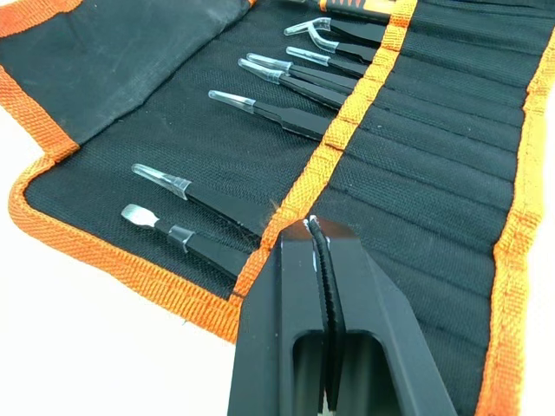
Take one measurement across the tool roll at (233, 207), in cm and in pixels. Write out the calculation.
True size ≈ 18.3 cm
Endpoints: (9, 207), (540, 207)
Apparent size = 540 - 9 = 531 px
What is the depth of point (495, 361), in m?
0.087
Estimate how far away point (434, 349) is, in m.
0.089
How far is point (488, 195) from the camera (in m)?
0.116
